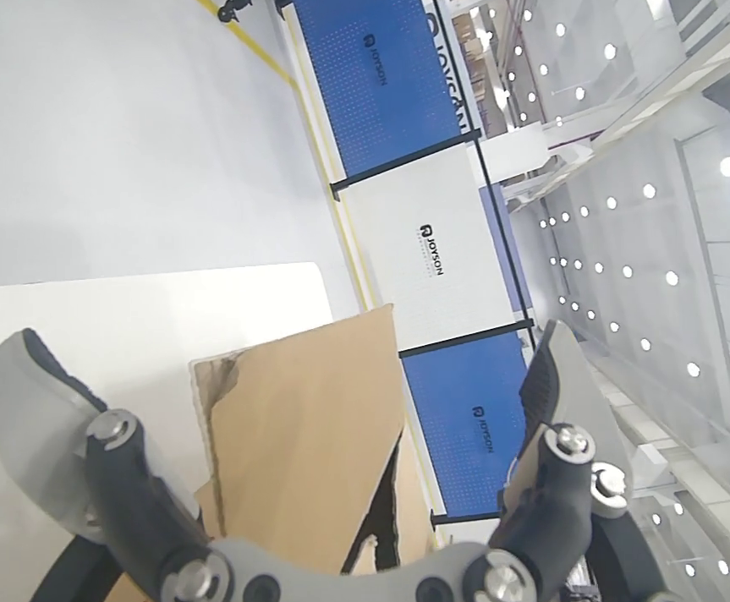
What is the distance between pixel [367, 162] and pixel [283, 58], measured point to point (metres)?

0.931 m

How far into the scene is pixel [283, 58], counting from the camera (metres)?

2.849 m

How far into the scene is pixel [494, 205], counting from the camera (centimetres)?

280.6 cm

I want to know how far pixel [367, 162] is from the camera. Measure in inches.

118.0 in

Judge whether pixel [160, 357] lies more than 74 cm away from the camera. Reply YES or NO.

NO

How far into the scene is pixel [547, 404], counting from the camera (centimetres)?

9.9 cm

